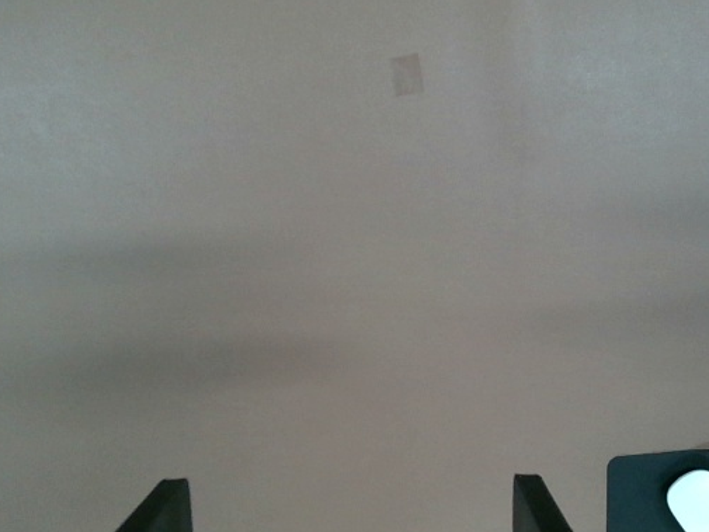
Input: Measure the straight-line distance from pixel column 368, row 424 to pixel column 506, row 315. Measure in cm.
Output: 16.0 centimetres
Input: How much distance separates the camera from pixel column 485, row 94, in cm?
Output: 43.7 centimetres
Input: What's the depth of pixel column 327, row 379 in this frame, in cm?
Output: 48.7 centimetres
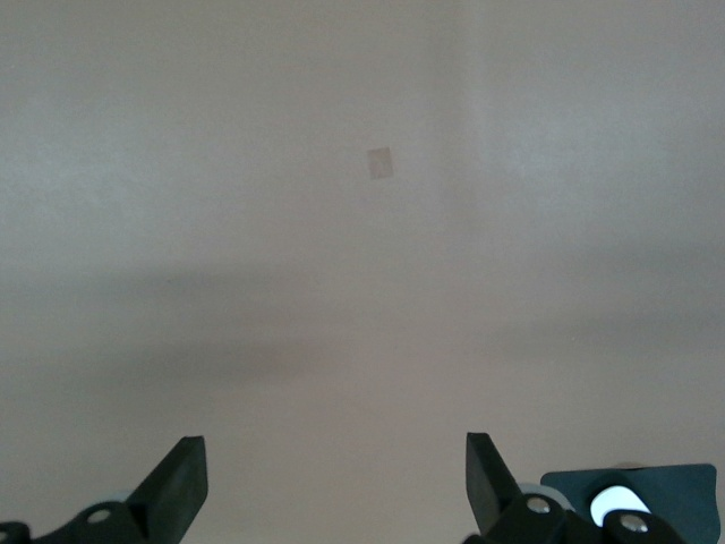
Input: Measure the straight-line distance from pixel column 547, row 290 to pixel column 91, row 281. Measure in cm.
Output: 48.6 centimetres
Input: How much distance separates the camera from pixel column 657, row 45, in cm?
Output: 43.5 centimetres
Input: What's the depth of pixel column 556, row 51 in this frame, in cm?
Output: 43.4 centimetres
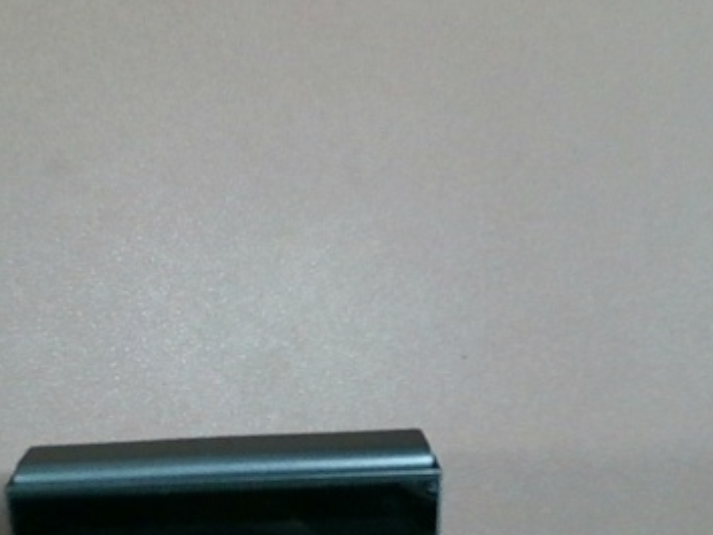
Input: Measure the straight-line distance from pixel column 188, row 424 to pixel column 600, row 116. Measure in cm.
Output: 15.1 centimetres
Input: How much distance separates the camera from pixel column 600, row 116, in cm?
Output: 24.1 centimetres
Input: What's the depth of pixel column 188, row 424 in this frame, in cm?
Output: 18.0 centimetres
